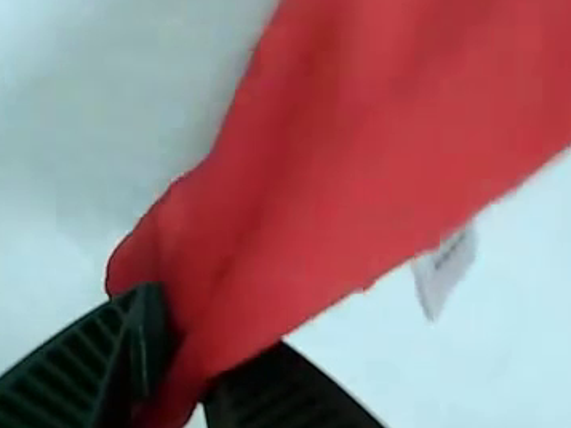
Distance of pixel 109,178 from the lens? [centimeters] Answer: 19.5 centimeters
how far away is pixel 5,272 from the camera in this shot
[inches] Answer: 8.2 inches
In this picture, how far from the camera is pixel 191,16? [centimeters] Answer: 18.0 centimeters
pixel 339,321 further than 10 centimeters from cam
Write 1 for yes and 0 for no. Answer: 1
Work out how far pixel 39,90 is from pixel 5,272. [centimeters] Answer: 5.8 centimeters
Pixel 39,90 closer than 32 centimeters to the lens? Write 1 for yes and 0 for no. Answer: 1
